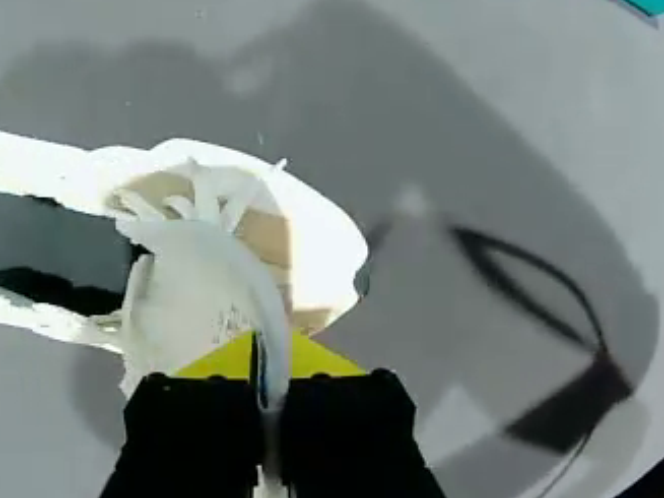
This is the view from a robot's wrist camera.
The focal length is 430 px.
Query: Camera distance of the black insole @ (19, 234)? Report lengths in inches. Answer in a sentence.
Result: The range from the camera to the black insole @ (19, 234) is 6.5 in.
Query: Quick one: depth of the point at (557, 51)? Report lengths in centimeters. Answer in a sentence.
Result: From the viewpoint of this photo, the point at (557, 51) is 29.6 cm away.
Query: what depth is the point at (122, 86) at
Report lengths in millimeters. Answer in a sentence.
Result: Measured from the camera, the point at (122, 86) is 202 mm away.
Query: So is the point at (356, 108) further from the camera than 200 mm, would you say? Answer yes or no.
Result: Yes.
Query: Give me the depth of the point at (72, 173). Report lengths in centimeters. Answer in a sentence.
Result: In this image, the depth of the point at (72, 173) is roughly 15.7 cm.
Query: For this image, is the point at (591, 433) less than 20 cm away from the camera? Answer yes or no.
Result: No.
